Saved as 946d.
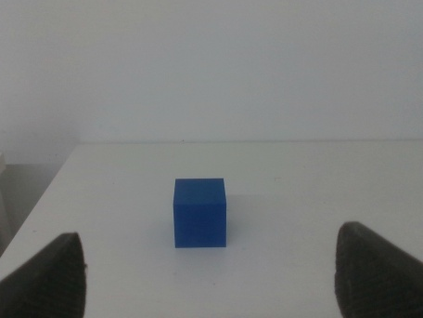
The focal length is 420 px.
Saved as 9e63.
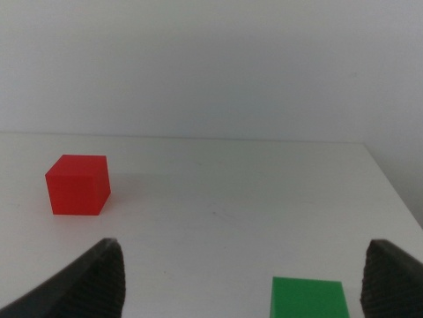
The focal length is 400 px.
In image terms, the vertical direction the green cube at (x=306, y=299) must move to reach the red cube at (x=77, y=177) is up.
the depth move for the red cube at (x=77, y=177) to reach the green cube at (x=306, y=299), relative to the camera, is closer
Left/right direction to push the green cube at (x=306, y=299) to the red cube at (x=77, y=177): left.
